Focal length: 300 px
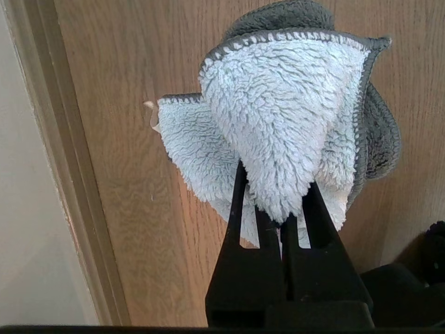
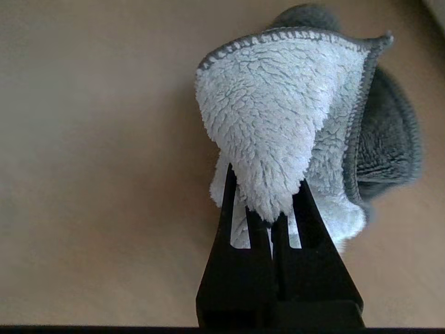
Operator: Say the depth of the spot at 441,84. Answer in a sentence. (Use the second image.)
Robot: It's roughly 25 cm from the lens.
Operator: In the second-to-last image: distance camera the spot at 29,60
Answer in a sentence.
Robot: It's 40 cm away.
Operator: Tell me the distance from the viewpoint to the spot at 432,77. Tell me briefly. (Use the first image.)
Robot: Roughly 41 cm from the viewpoint.
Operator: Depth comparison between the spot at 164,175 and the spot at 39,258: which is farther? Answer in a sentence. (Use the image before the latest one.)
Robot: The spot at 164,175 is the farther one.
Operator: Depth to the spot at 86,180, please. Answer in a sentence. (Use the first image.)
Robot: It's roughly 51 cm from the lens.
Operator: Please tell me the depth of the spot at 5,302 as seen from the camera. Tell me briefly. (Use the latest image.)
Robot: Looks like 15 cm.
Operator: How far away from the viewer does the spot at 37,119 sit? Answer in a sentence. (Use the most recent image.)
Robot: It's roughly 16 cm from the lens.
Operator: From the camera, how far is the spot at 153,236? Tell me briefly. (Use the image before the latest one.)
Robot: Around 58 cm.
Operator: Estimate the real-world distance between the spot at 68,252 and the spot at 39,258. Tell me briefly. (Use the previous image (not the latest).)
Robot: 6 cm
